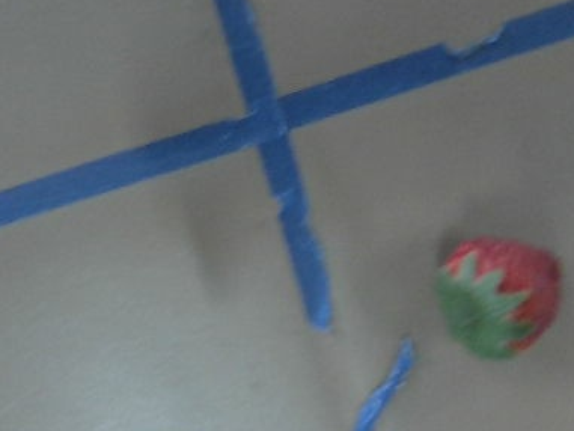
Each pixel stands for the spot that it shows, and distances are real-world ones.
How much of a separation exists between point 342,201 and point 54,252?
87 millimetres

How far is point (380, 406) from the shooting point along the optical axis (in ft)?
0.691

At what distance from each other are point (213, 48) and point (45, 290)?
87mm

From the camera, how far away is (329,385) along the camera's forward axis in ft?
0.690

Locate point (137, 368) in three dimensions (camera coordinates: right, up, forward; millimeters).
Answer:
(-45, -46, 210)

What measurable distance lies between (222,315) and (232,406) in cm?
2.8

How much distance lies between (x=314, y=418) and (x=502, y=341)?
2.49 inches

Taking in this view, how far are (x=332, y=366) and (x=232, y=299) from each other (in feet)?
0.119

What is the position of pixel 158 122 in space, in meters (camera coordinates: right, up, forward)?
(-0.037, 0.027, 0.202)

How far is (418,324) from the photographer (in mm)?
209

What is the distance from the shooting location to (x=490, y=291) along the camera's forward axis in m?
0.178

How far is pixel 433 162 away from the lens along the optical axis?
0.668 ft

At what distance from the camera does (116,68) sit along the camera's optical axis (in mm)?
201

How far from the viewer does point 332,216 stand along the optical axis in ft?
0.673

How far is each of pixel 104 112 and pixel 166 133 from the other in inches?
0.75

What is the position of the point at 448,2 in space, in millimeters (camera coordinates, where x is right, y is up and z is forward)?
(45, 60, 199)

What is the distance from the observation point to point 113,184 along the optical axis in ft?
0.669

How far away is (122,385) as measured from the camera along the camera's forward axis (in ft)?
0.690
